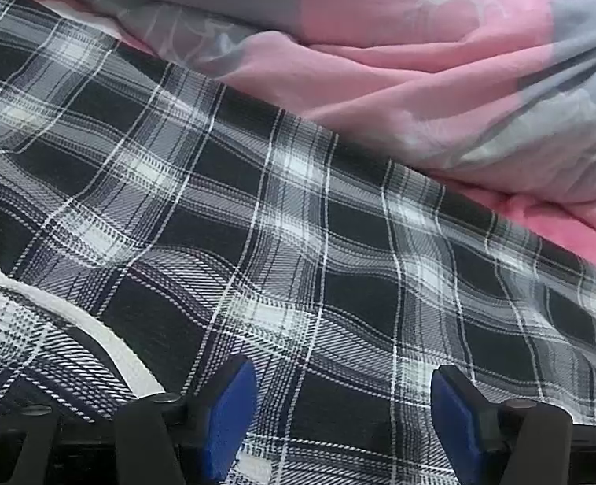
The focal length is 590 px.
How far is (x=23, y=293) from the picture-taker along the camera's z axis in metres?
0.140

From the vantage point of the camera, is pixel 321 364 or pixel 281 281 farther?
pixel 281 281

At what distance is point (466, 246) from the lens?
0.290m

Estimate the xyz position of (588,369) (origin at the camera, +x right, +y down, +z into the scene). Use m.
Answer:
(0.134, 0.060, 0.246)

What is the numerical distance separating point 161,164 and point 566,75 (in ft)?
0.776

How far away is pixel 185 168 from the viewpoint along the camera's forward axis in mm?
246

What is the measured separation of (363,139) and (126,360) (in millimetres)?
202

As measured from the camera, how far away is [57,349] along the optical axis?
0.130 m

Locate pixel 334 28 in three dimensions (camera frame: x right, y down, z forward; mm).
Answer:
(20, -121, 319)

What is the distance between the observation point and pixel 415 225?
0.287 metres

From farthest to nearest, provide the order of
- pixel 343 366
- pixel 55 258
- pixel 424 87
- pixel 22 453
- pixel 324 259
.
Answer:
1. pixel 424 87
2. pixel 324 259
3. pixel 343 366
4. pixel 55 258
5. pixel 22 453

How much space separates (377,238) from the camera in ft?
0.862

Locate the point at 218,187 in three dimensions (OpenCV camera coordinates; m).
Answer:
(-0.033, -0.023, 0.244)

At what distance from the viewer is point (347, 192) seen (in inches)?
11.23

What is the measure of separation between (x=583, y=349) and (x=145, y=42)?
0.293 m

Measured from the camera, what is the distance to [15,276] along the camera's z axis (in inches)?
5.91

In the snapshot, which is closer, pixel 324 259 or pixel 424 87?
pixel 324 259

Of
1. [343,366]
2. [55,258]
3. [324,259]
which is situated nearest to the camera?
[55,258]

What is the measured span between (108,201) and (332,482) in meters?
0.122

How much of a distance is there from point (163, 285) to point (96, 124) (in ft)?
0.327

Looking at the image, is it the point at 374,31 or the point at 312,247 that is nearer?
the point at 312,247

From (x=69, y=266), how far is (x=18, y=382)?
0.052 m

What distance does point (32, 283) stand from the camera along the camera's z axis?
0.149 m
